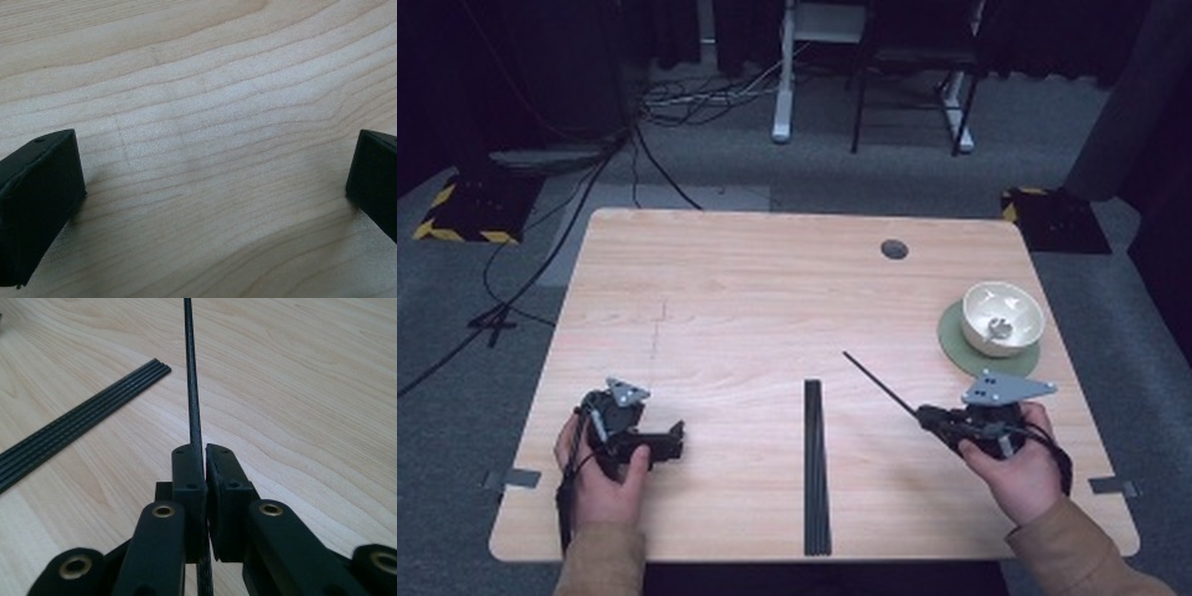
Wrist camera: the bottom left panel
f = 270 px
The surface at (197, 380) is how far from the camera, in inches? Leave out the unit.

9.6

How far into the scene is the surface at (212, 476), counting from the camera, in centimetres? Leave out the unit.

9.0

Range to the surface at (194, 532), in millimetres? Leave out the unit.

78

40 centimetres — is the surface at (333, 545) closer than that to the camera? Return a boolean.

True

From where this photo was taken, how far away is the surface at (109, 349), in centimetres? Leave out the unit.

26.8

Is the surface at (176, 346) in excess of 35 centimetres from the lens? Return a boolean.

False

